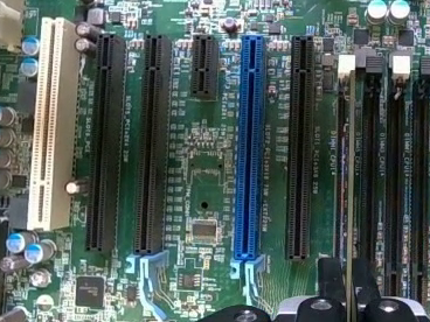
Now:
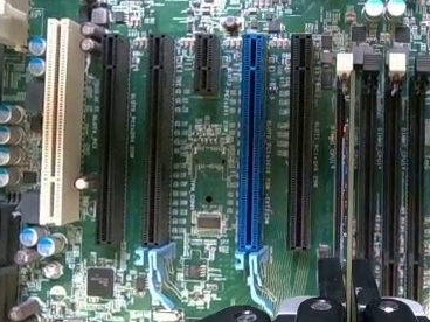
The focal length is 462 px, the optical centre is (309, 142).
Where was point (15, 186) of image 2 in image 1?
[4, 189]
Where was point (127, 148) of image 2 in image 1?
[121, 152]
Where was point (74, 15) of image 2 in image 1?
[69, 15]
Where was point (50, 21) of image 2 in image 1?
[45, 20]
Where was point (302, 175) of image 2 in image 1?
[301, 181]
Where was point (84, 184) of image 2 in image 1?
[75, 189]
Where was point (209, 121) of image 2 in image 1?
[206, 125]
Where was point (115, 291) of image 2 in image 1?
[104, 301]
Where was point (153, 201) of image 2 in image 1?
[146, 206]
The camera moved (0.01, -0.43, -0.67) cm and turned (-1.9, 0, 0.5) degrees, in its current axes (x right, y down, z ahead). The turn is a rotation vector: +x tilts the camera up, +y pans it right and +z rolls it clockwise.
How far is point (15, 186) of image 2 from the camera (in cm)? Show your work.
Match in image 1: (4, 189)
Lens distortion: small
Corrected for the turn = (4, 189) rotated by (1.9, 0, -0.5) degrees = (5, 176)
Shift in x = 5 - 15 = -10 px
Pixels from centre = 5 - 309 = -304 px
Depth = (focal length * move right - pixels from centre * move ahead) / shift = (462 * 0.01 - (-304) * (-0.67)) / (-10) = (4.62 - 203.68) / (-10) = -199.06 / (-10) = 19.9 cm
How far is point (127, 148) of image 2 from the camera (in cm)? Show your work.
Match in image 1: (121, 152)
Lens distortion: small
Corrected for the turn = (121, 152) rotated by (1.9, 0, -0.5) degrees = (121, 138)
Shift in y = 138 - 148 = -10 px
Pixels from centre = 138 - 142 = -4 px
Depth = (focal length * move down - pixels from centre * move ahead) / shift = (462 * (-0.43) - (-4) * (-0.67)) / (-10) = (-198.66 - 2.68) / (-10) = -201.34 / (-10) = 20.1 cm
